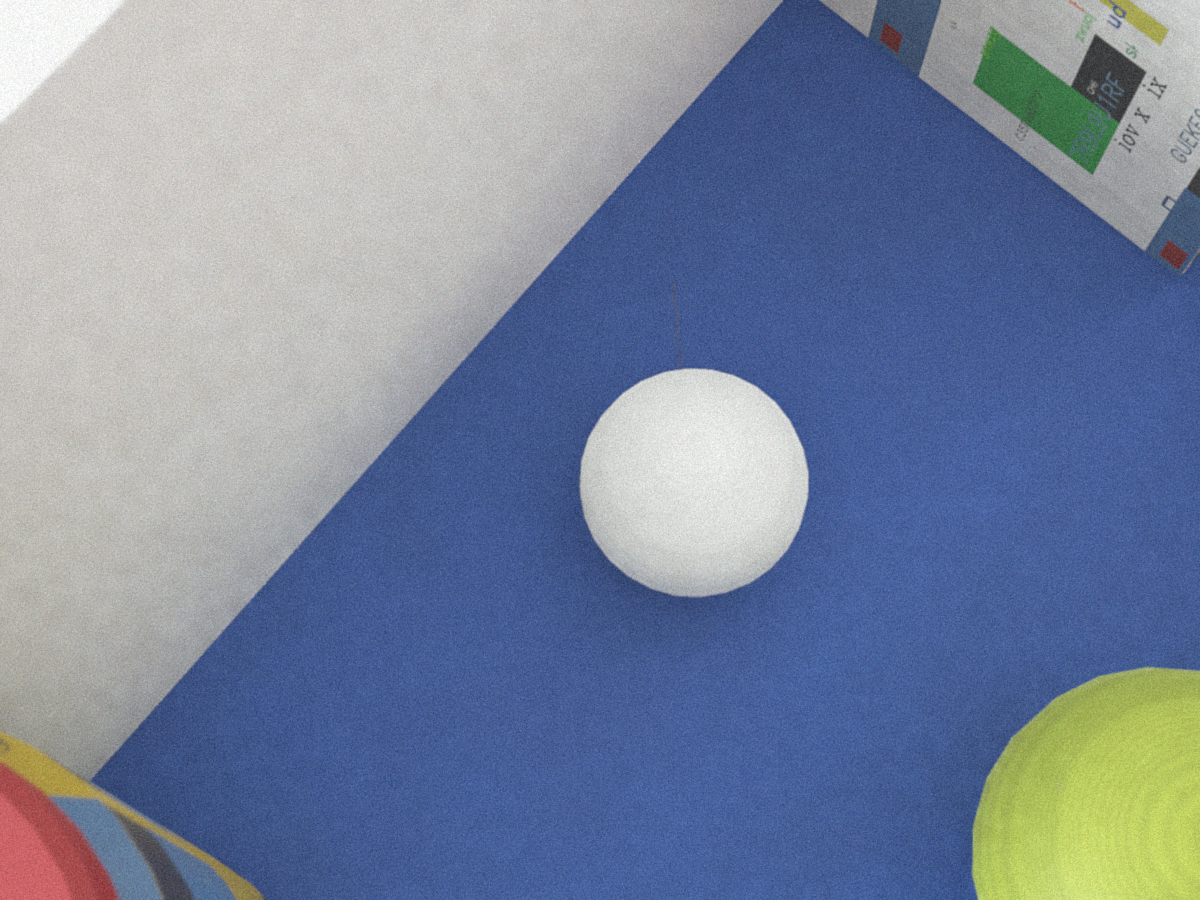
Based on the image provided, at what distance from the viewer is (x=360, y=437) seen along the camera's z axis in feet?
1.129

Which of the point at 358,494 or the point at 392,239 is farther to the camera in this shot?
the point at 358,494

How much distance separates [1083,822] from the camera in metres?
0.286

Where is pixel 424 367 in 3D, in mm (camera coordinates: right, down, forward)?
(-32, -15, 349)

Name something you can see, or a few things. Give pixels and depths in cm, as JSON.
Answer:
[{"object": "ball", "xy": [694, 482], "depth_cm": 31.7}]

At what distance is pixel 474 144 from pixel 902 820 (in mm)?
139

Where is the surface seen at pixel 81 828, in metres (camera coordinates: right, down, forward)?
(-0.058, 0.043, 0.216)

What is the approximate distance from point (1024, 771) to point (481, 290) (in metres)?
0.128

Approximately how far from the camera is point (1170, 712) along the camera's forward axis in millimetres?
292

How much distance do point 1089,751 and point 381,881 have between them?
124 mm

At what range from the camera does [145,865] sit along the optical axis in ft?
0.715

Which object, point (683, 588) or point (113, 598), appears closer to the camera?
point (113, 598)

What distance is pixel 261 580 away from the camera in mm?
349

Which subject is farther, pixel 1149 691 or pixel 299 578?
pixel 299 578

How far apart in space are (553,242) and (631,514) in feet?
0.226

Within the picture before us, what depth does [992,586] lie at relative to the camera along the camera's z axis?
351 millimetres

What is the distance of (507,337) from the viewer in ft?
1.204

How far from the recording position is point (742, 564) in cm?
32.4
